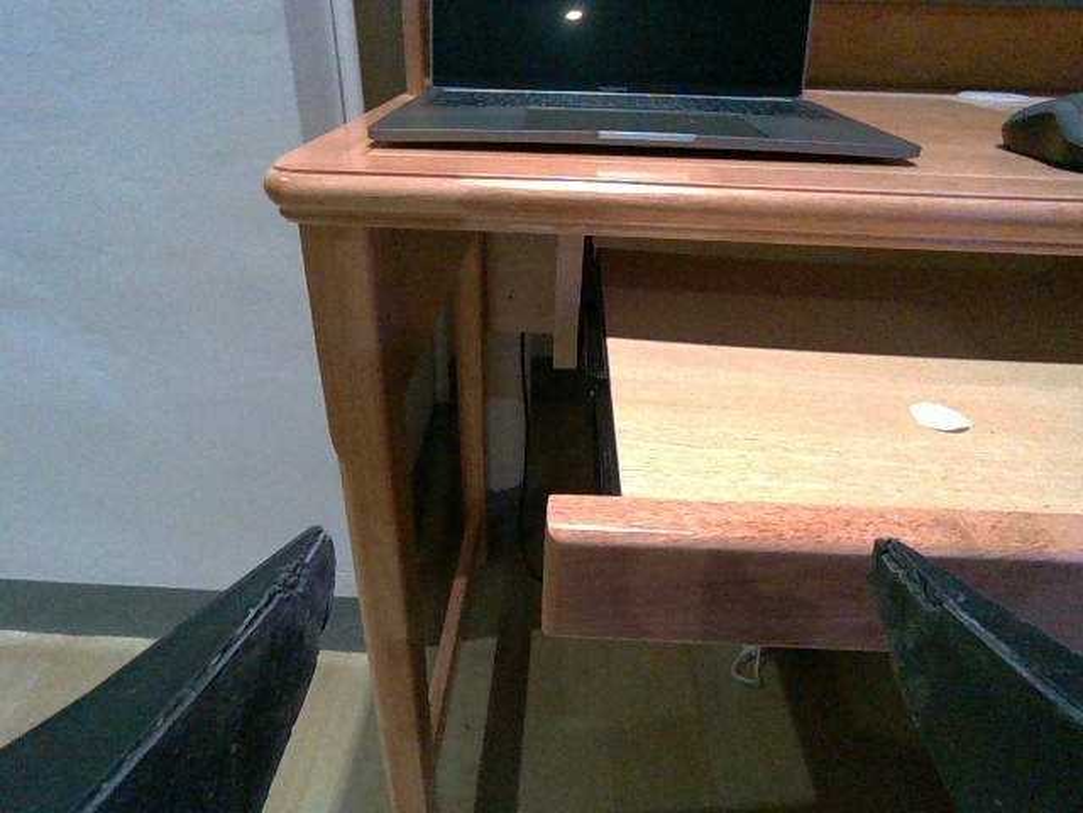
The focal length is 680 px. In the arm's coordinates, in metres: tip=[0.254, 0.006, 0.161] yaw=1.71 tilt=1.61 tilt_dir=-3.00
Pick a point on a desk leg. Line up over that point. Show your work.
Desk leg: at (378, 280)
Spot straight below the gripper: below the image
Error right in the image ~ -0.094 m
Error up in the image ~ 0.271 m
Image right, in the arm's axes = (cos(yaw), sin(yaw)) = (cos(1.71), sin(1.71)) = (-0.139, 0.990)
Image up, in the arm's axes = (-sin(yaw), cos(yaw)) = (-0.990, -0.139)
Move = error right * image right + error up * image up = -0.094 * (-0.139, 0.990) + 0.271 * (-0.990, -0.139) = (-0.255, -0.131) m
New position = tip + move = (0.254, 0.006) + (-0.255, -0.131) = (-0.001, -0.125) m
Distance to move = sqrt((-0.255)**2 + (-0.131)**2) = 0.287 m
Lined up already (within 0.02 m)? 0.287 >= 0.02, so no
